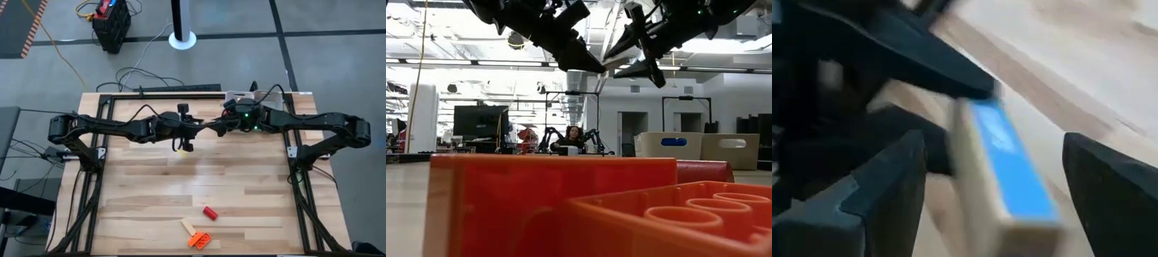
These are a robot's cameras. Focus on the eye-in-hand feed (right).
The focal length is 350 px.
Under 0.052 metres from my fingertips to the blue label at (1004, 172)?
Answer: yes
